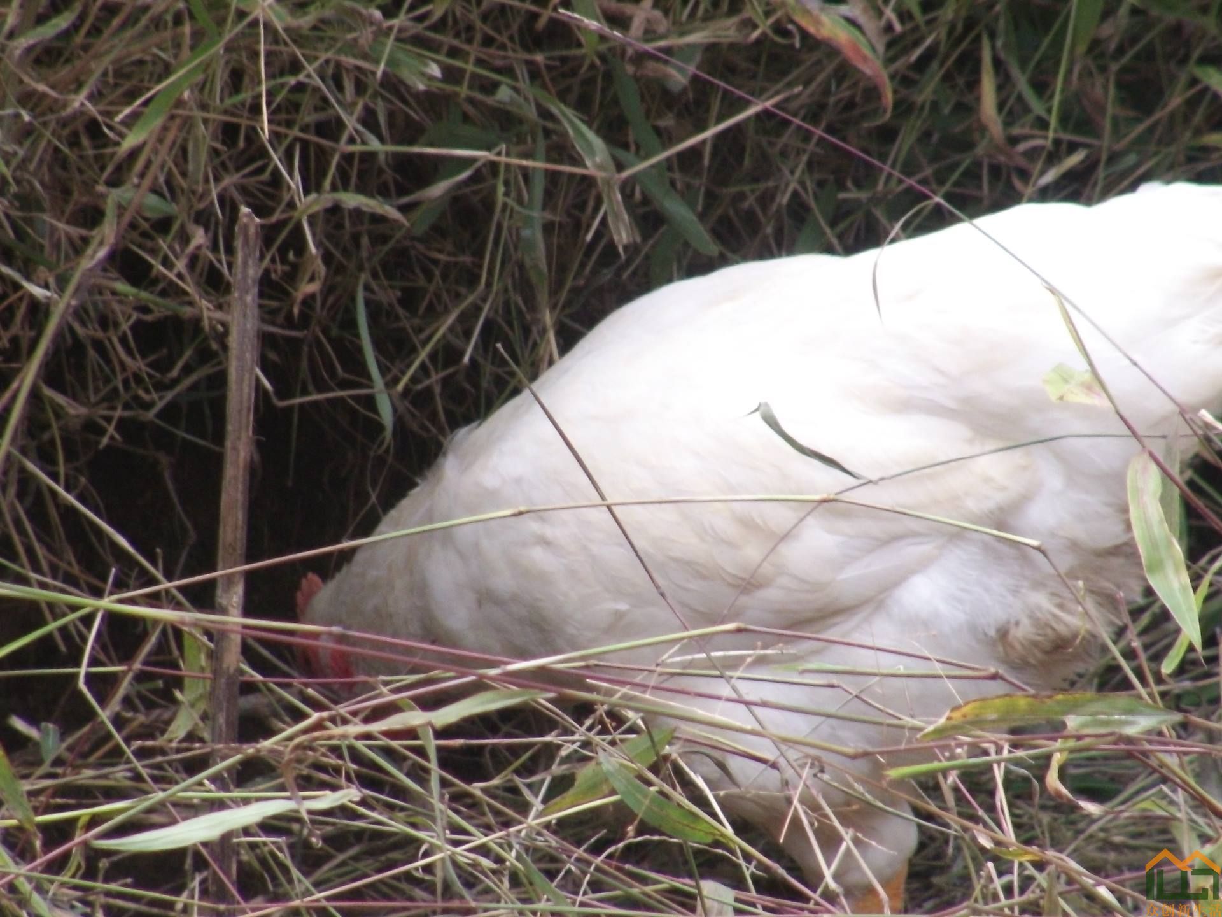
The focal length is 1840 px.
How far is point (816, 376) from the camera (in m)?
0.894
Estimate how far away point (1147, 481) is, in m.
0.744
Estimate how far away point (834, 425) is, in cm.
87.6
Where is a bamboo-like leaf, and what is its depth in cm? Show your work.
Location: (220, 824)
Endpoints: (95, 846), (357, 793)
Span in the image = sqrt((357 - 95)^2 + (846 - 793)^2) = 267 px
True span: about 10.0 cm
Depth = focal length * true span / span in the image = 1840 * 10.0 / 267 = 68.9 cm
